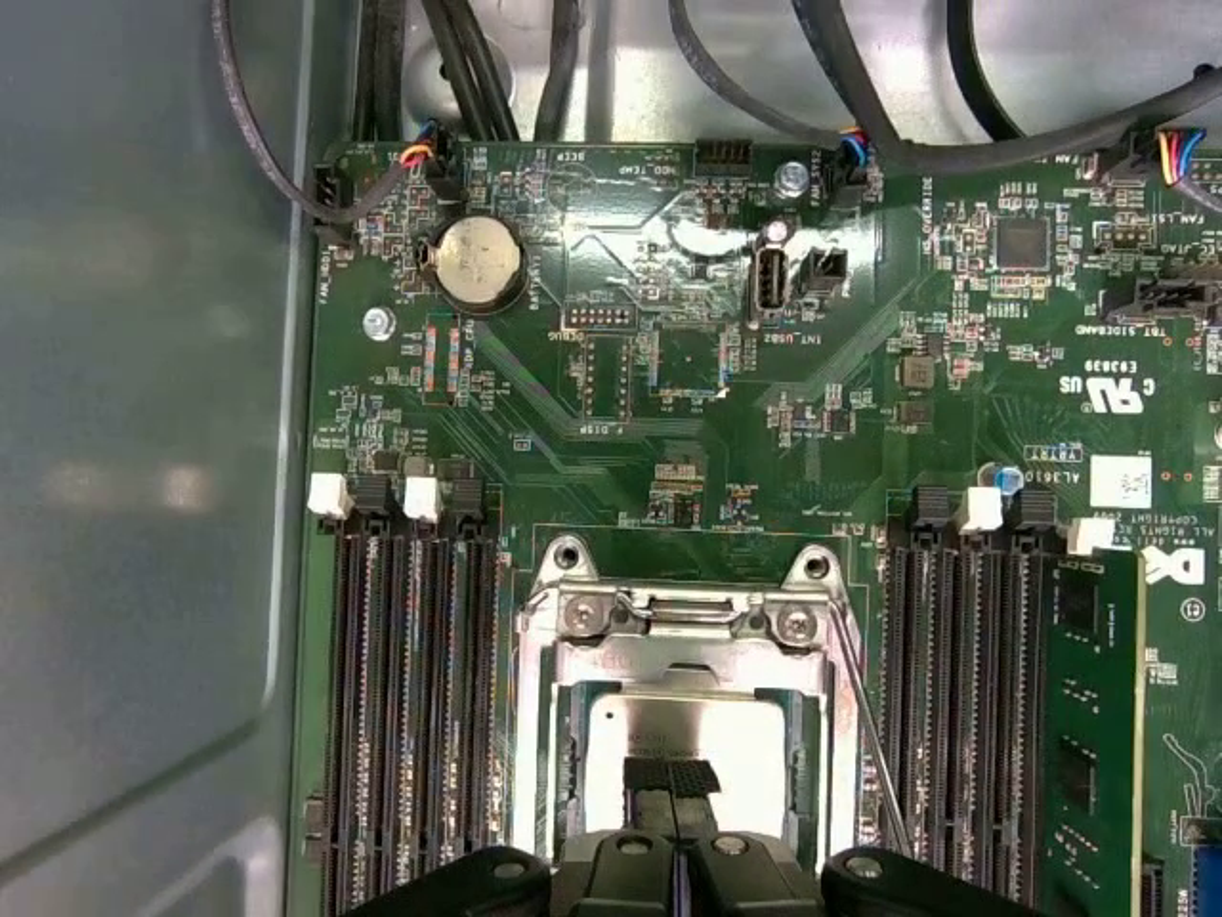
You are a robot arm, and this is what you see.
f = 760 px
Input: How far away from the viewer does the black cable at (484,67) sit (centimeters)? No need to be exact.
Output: Close to 19cm.
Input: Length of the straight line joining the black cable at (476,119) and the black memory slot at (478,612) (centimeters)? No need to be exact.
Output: Straight line: 12cm.
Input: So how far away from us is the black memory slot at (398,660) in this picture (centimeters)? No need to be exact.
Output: Looks like 17cm.
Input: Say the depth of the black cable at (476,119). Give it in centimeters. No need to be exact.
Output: That's 19cm.
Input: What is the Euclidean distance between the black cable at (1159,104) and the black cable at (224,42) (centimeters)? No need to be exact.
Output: About 19cm apart.
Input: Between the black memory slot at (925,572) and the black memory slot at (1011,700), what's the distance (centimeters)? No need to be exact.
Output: ~3cm
